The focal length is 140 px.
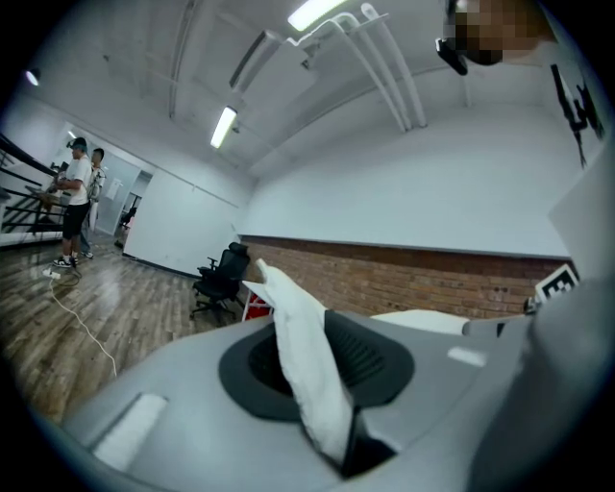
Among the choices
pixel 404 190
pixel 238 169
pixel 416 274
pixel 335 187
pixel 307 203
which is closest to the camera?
pixel 416 274

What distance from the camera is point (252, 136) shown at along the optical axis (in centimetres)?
253.4

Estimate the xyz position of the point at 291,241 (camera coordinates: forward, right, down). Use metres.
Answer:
(2.155, -0.251, 0.008)

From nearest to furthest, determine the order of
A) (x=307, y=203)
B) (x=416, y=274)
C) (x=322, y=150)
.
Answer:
1. (x=416, y=274)
2. (x=307, y=203)
3. (x=322, y=150)

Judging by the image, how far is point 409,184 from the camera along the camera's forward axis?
1087 millimetres

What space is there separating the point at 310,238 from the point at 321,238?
160mm

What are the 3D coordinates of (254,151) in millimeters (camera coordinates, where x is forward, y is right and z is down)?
(2962, -1268, -2105)

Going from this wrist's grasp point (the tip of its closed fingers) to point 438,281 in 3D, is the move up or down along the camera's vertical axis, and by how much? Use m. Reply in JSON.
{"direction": "down", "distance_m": 0.242}

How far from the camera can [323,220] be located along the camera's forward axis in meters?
1.67

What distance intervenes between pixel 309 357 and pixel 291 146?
10.411 feet

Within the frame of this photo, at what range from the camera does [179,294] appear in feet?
6.39

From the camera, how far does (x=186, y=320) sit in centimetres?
140.3

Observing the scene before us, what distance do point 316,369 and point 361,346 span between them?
3.3 centimetres

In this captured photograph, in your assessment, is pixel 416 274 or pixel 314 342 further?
pixel 416 274

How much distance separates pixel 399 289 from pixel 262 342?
1.25 metres

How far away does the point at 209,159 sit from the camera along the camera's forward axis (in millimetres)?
3003

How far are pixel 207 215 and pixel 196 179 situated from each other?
0.95 m

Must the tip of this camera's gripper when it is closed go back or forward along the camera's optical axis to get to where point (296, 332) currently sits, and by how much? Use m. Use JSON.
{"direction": "back", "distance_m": 0.023}

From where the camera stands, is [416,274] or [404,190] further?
[404,190]

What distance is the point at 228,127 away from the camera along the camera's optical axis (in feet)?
6.38

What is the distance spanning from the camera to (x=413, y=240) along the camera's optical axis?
0.94 metres

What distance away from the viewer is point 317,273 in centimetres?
162.5

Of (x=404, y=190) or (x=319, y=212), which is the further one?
(x=319, y=212)

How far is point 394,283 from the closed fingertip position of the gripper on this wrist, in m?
1.21

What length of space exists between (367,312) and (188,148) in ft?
15.52

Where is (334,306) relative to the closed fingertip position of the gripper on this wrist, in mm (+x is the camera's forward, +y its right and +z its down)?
(1230, 252, 586)

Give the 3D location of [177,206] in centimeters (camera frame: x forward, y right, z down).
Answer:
(263.8, -303.9, -81.3)
